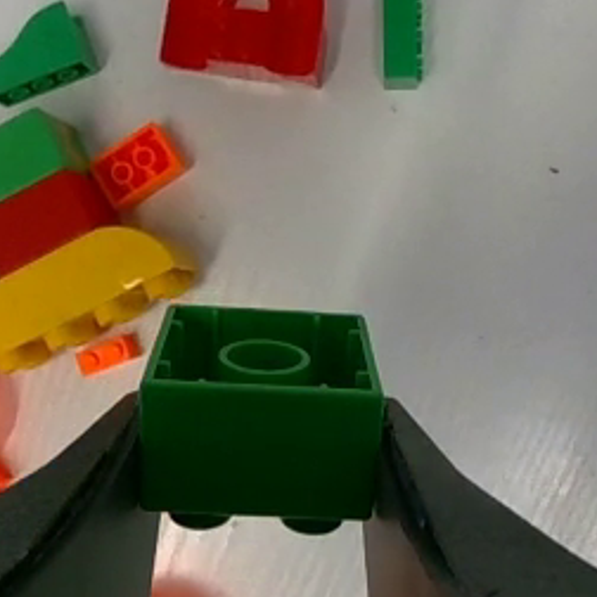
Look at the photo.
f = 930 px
The width across the green lego brick near (264, 403) works out to 0.032 m.
From where the picture was taken, the green lego brick near (264, 403) is about 0.122 m away.
